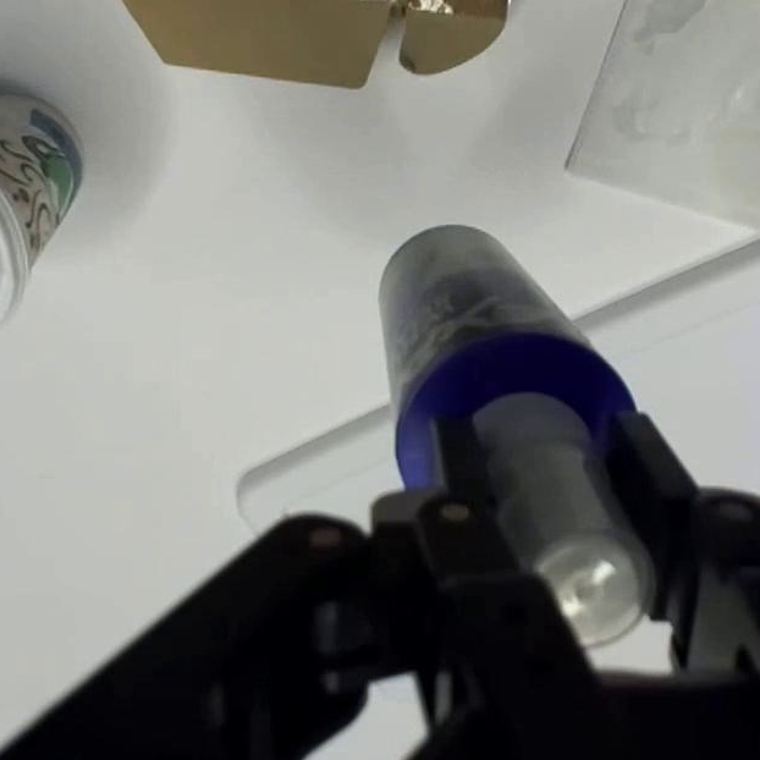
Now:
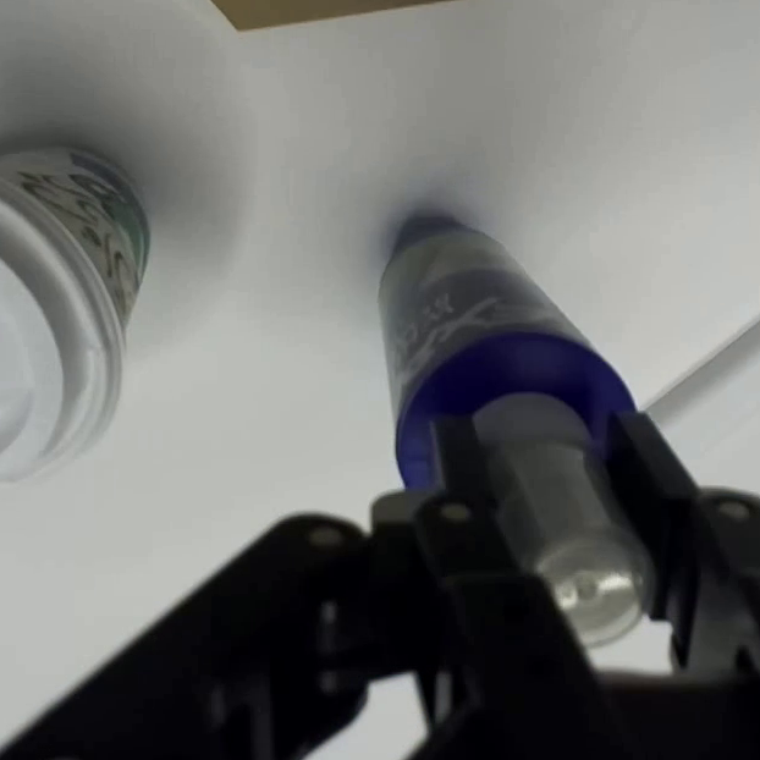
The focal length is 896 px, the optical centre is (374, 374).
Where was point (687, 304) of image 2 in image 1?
hidden
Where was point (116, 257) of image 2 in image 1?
[40, 208]
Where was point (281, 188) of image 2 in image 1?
[187, 167]
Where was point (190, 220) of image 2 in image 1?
[115, 173]
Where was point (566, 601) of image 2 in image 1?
moved
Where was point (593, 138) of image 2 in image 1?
[420, 188]
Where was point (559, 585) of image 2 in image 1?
moved
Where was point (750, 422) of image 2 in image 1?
hidden
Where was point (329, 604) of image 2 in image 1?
on the gripper
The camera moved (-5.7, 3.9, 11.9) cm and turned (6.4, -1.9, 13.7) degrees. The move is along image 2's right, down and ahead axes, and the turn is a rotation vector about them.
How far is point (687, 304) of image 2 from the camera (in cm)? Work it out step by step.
Match in image 1: hidden, so can't triangulate
Depth by eye ≈ 34.7 cm
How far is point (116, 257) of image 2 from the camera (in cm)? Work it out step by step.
Match in image 1: (40, 208)
Lens distortion: small
Corrected for the turn = (40, 208) rotated by (-6.4, 1.9, -13.7) degrees = (59, 388)
Shift in y = 388 - 257 = 131 px
Pixels from centre = 388 - 374 = 14 px
Depth = (focal length × move down - pixels from centre × move ahead) / shift = (896 × 3.9 - 14 × 11.9) / 131 = (3494.4 - 166.6) / 131 = 3327.8 / 131 = 25.4 cm
